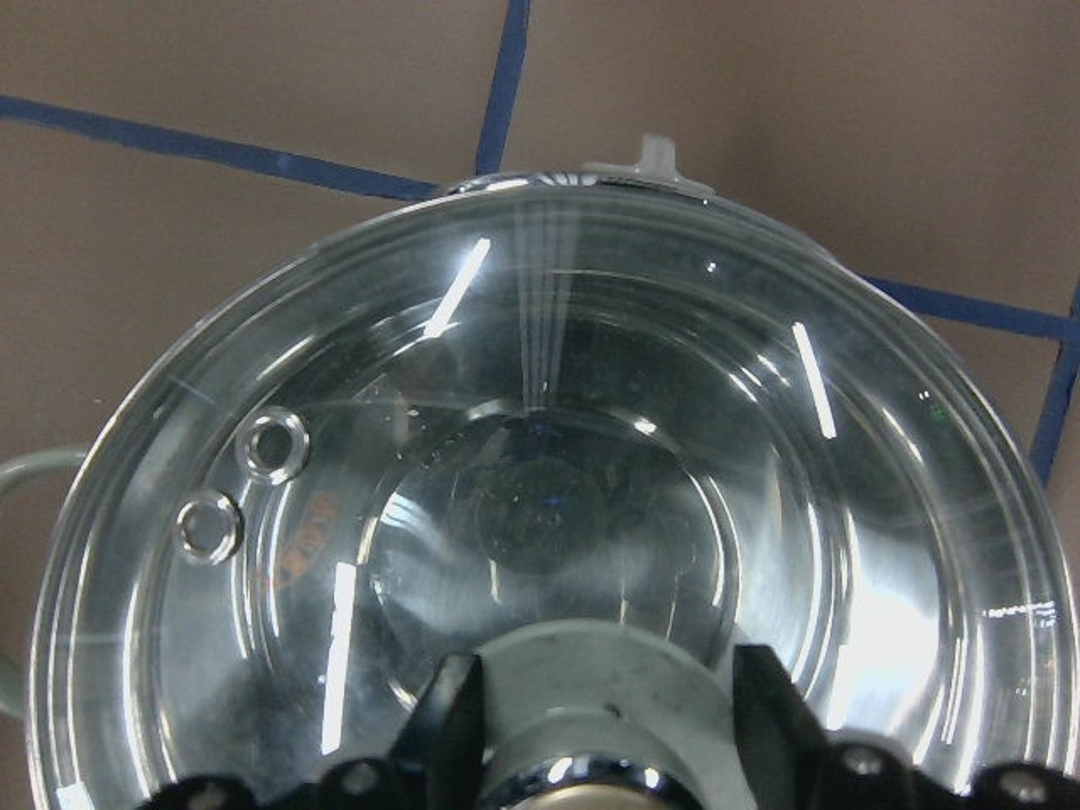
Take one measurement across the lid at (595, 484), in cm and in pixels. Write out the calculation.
Actual size ≈ 21.4 cm
Opposite edges: (70, 498), (1030, 474)
Size in the image = √((1030 - 70)² + (498 - 474)²) = 960 px
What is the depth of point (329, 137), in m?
0.305
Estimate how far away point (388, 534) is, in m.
0.231
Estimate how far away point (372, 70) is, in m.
0.303
